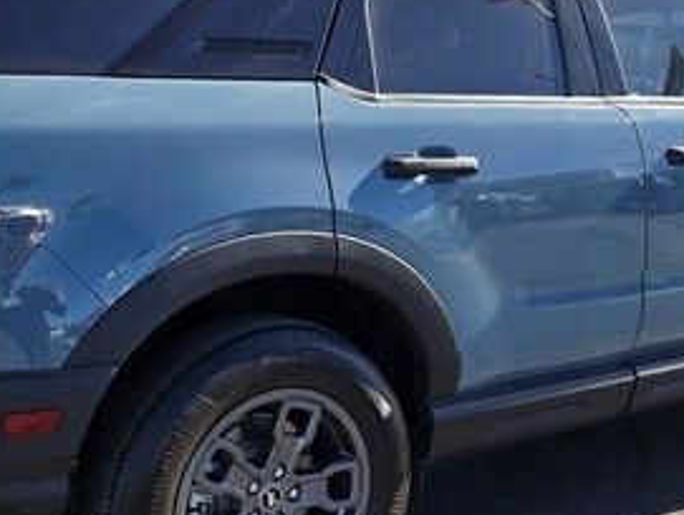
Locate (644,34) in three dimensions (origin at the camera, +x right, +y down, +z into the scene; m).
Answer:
(0.99, -0.73, 3.60)

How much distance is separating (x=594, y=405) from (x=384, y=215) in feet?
3.32

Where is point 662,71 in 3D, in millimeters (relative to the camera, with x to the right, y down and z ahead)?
(1048, -607, 3622)

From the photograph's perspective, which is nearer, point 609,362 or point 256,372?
point 256,372

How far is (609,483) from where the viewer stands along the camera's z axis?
4.01 metres

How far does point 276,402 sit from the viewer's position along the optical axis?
276cm

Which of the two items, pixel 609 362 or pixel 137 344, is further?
pixel 609 362

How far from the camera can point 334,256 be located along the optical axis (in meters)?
2.73

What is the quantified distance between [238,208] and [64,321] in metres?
0.47

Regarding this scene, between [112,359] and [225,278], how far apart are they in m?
0.32

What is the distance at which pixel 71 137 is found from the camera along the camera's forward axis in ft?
7.88

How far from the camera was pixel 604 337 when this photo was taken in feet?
11.0

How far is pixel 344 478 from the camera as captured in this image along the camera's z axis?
9.61 ft

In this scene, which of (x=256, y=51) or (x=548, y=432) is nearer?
(x=256, y=51)

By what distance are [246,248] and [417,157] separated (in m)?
0.55

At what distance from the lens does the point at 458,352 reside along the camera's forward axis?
3.01 m

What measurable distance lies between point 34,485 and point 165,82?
958 millimetres

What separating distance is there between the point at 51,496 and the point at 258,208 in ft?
2.62

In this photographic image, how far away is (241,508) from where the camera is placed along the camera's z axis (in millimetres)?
2806

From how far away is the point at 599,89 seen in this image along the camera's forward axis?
3.38 metres

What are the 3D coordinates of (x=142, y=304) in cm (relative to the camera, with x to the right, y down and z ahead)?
(-44, 10, 248)
